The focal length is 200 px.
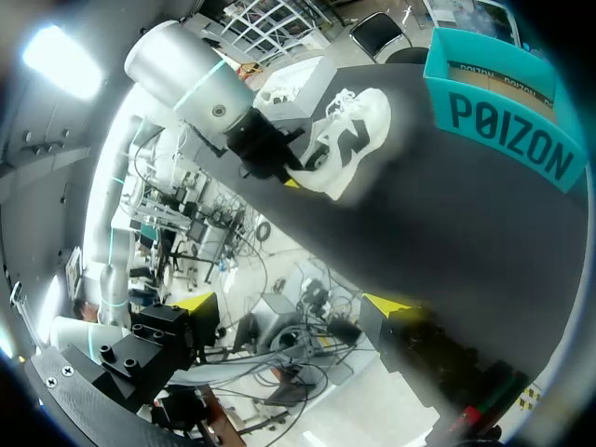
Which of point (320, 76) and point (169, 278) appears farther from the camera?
point (169, 278)

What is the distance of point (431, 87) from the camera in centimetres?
23.0

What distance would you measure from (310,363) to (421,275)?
83.7 cm

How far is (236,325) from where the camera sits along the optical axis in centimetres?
181.9

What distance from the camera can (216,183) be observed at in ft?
9.771

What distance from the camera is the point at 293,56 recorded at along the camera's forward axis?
2.868 meters

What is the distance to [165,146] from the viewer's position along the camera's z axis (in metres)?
3.425

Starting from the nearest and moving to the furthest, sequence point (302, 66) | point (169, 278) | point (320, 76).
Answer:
point (320, 76) < point (302, 66) < point (169, 278)

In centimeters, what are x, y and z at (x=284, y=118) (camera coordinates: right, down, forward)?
(-3.0, -45.7, 75.4)

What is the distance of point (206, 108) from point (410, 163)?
41.4 centimetres

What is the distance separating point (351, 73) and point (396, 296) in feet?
2.518

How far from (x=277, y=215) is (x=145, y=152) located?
133.9 cm

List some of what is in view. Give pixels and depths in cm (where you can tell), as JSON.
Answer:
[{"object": "shoebox", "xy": [503, 140]}, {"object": "shoe", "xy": [358, 130], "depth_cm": 33.7}]

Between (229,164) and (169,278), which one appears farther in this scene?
(169,278)

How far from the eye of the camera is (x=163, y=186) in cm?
331.1

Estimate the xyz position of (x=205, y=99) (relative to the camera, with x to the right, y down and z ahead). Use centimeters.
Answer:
(-10.3, -15.2, 18.4)

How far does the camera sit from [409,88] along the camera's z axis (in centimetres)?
39.4

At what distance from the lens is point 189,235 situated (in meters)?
2.074
